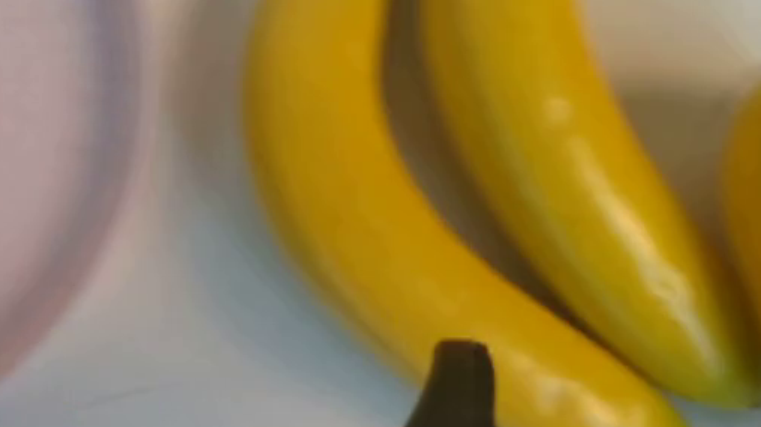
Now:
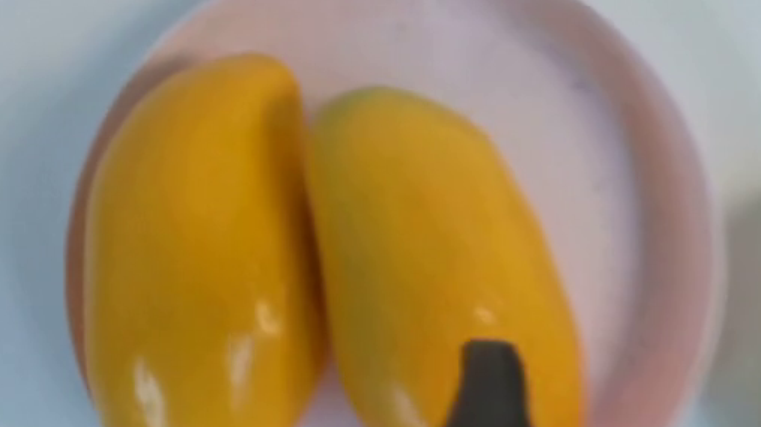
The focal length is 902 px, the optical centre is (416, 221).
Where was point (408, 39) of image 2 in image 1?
out of view
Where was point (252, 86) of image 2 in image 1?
out of view
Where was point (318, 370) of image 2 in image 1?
out of view
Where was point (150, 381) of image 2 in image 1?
out of view
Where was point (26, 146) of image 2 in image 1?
out of view
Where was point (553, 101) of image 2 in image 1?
out of view
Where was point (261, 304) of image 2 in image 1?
out of view
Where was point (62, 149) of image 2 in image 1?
out of view
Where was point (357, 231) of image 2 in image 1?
out of view
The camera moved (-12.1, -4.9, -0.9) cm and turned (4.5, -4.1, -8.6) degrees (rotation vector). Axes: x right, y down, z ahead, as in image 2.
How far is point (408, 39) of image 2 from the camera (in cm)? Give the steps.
Match in image 1: out of view, so can't triangulate
Estimated depth ≈ 27.4 cm
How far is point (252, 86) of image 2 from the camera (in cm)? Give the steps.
Match in image 1: out of view, so can't triangulate
Estimated depth ≈ 25.1 cm
